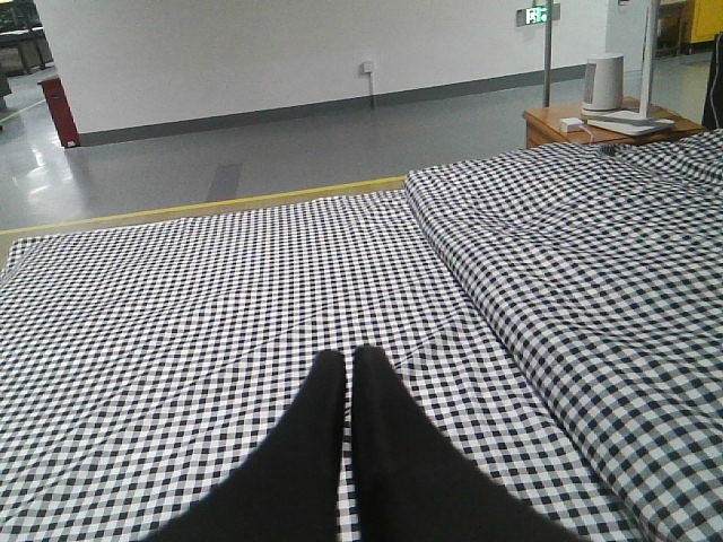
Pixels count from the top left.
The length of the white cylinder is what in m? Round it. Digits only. 0.2
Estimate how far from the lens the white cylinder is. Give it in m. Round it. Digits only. 1.8
